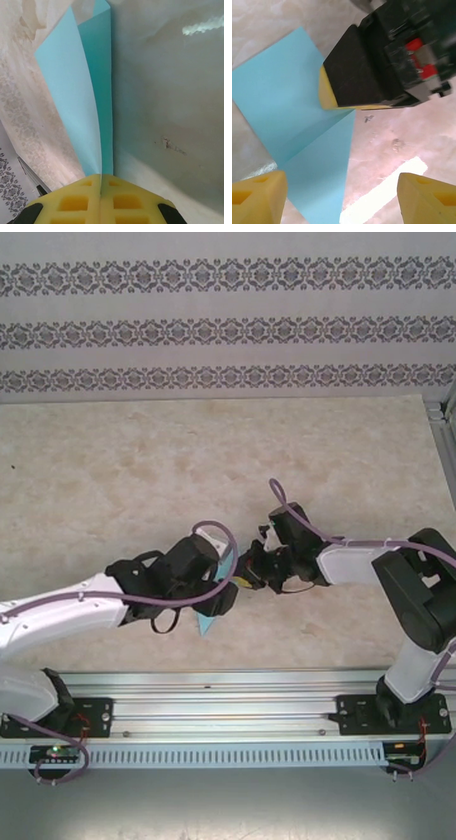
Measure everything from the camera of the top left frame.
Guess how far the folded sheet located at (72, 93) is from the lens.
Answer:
12.0 centimetres.
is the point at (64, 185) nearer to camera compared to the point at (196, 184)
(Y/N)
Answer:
N.
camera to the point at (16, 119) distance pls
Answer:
34.5 centimetres.
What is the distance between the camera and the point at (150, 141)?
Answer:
9.1 centimetres.
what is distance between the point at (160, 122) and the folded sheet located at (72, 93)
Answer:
6.3 centimetres.
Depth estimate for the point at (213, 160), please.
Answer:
7.0 centimetres.
